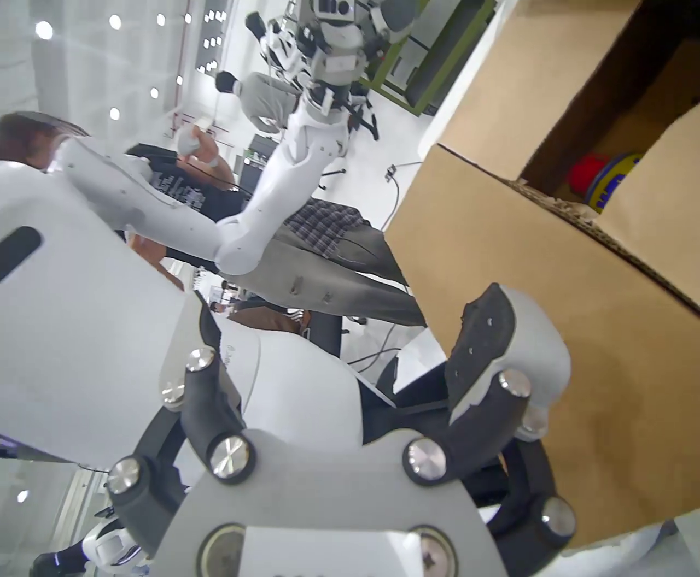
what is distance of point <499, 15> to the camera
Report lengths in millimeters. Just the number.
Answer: 427
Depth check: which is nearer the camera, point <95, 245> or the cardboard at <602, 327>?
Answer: cardboard at <602, 327>
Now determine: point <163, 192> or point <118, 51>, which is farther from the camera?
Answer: point <118, 51>
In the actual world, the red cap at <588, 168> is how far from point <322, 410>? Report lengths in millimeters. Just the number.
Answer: 396
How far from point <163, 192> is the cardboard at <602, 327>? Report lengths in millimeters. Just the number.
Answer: 859
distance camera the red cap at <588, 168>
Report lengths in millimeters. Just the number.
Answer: 219
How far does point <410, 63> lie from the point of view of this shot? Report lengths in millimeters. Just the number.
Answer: 1496
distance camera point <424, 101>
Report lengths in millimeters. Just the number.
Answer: 1460
